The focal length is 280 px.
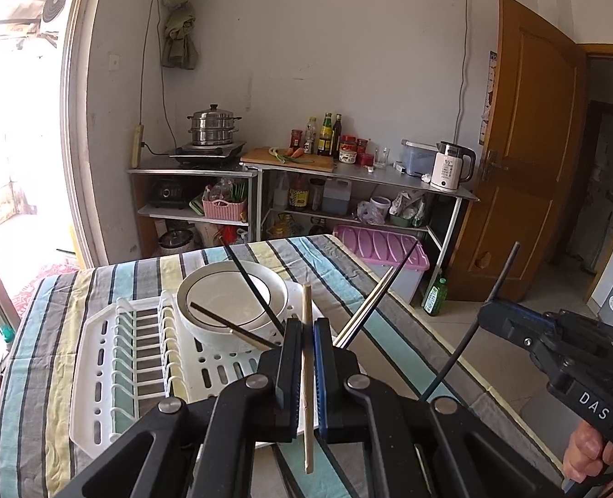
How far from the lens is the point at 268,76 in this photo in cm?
143.6

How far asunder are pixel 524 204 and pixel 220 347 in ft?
5.78

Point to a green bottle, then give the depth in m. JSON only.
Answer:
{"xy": [435, 297], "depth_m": 1.470}

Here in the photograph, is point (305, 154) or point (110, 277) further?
point (305, 154)

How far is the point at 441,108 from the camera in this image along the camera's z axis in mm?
1427

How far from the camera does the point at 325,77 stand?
1421 mm

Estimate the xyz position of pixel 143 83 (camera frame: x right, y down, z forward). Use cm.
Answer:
(-87.9, -89.5, 113.4)

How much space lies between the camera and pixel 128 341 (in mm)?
346

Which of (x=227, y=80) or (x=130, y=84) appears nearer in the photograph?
(x=130, y=84)

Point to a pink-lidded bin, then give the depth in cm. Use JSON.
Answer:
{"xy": [386, 249], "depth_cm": 149.0}

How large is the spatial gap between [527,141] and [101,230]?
2.30m

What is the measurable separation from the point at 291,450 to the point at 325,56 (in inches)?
68.77

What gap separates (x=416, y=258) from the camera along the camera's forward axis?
1.44 meters

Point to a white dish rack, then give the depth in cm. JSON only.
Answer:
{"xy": [130, 373], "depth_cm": 29.8}

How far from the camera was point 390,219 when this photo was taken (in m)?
1.64

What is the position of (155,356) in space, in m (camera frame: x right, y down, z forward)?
(-0.213, 0.150, 0.334)

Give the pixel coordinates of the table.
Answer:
(43, 391)

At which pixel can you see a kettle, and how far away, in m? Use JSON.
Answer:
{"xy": [450, 165], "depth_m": 1.175}

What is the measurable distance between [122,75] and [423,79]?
1.66 metres

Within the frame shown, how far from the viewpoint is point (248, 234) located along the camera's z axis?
1.43 meters

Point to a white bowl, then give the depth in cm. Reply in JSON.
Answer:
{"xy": [217, 299], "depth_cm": 38.1}

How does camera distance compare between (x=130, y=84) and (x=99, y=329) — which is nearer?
(x=99, y=329)

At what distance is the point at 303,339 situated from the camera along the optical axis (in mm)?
117
